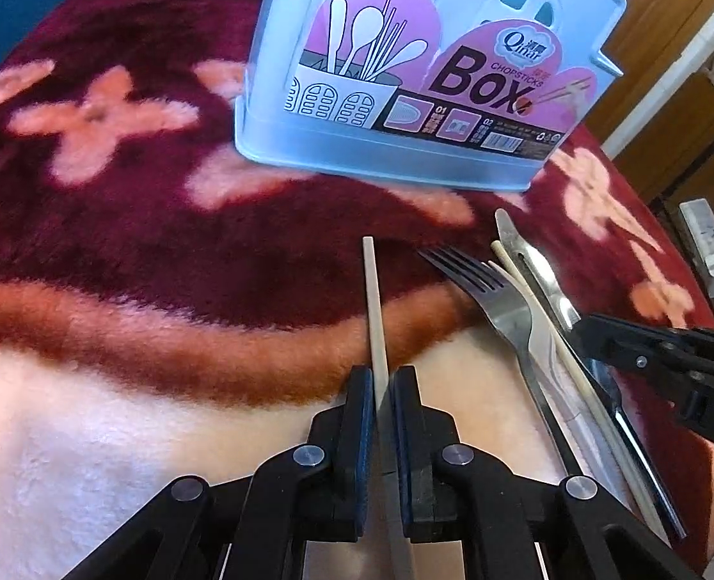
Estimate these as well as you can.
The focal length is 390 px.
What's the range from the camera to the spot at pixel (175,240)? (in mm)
Maybe 127 mm.
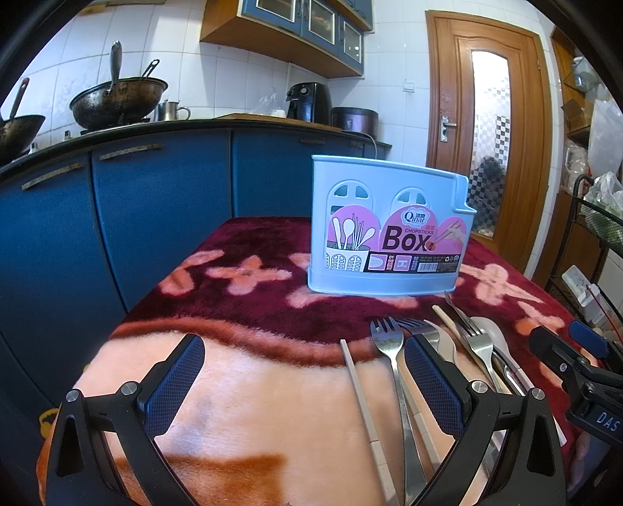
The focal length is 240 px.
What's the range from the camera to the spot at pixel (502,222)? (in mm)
Maybe 1144 mm.
